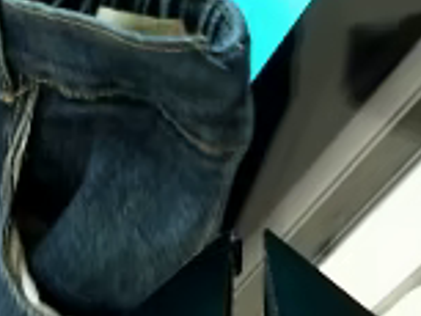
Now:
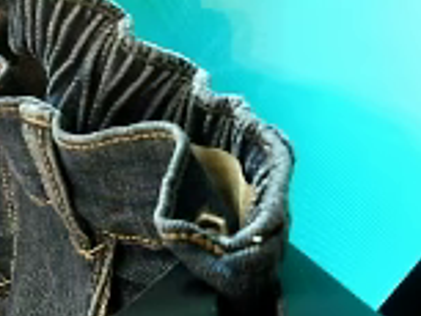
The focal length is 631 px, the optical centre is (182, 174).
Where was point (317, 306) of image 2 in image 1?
on the gripper
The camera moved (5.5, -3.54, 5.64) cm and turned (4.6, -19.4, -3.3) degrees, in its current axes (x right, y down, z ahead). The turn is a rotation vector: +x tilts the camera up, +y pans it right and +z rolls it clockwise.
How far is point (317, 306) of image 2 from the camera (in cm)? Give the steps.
Match in image 1: it moves with the camera, so can't triangulate
Depth ≈ 12.0 cm
